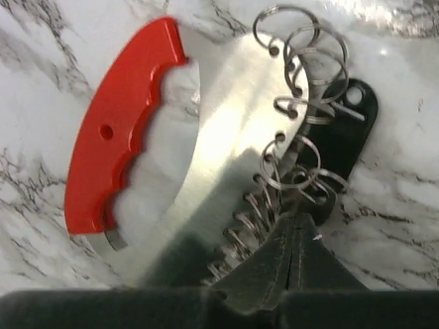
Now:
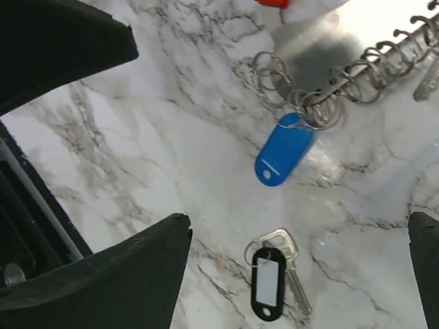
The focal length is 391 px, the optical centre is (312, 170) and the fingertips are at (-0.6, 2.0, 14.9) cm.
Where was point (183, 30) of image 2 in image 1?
[3, 200]
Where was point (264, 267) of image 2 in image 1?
out of view
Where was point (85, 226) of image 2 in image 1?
out of view
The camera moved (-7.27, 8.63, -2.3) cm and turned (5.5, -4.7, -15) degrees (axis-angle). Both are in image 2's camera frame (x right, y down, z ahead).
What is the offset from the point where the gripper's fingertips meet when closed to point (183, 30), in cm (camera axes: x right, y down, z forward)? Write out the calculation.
In image 1: (3, 200)
Lens distortion: small
Corrected for the turn = (3, 200) rotated by (-5.5, 4.7, 15) degrees = (49, 162)
Shift in x = 49 - 183 = -134 px
Pixels from centre = 49 - 312 = -263 px
Depth = (focal length * move right - pixels from centre * move ahead) / shift = (391 * (-7.27) - (-263) * (-2.3)) / (-134) = (-2842.57 - 604.9) / (-134) = -3447.47 / (-134) = 25.7 cm
Right of the camera ~ -8.6 cm
Down from the camera ~ -9.3 cm
From the fingertips = (right, down, depth) - fingertips = (-8.6, -9.3, 25.7) - (-0.6, 2.0, 14.9) = (-8.0, -11.3, 10.8) cm
Between the fingers? no
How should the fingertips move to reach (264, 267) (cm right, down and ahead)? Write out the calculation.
In image 1: out of view, so can't triangulate
Depth ~ 23.7 cm
Right of the camera = (x - centre x) * depth / focal length = (264 - 312) * 23.7 / 391 = -2.9 cm
Down from the camera = (y - centre y) * depth / focal length = (267 - 170) * 23.7 / 391 = 5.9 cm
From the fingertips = (right, down, depth) - fingertips = (-2.9, 5.9, 23.7) - (-0.6, 2.0, 14.9) = (-2.3, 3.9, 8.8) cm
Between the fingers? no
